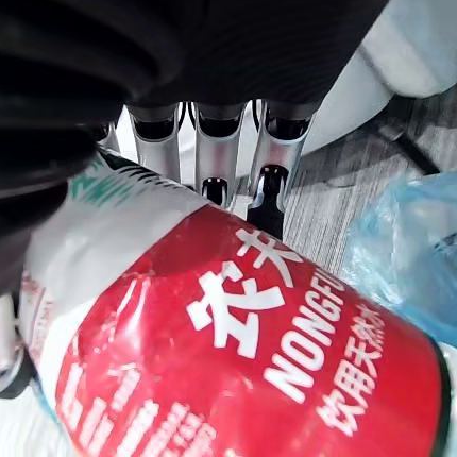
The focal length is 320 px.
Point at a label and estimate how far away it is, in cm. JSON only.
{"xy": [226, 348], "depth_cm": 6.7}
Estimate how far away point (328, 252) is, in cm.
56.1
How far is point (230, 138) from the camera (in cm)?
12.8
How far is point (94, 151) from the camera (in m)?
0.063
